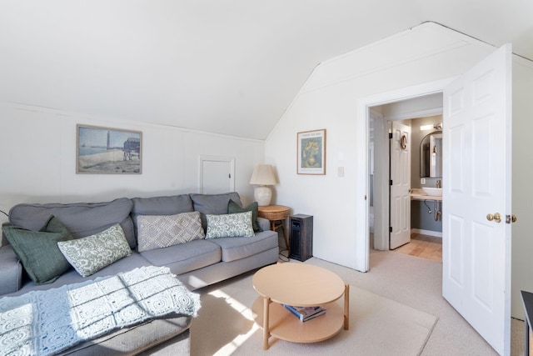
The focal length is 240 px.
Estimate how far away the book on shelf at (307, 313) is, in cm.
178.3
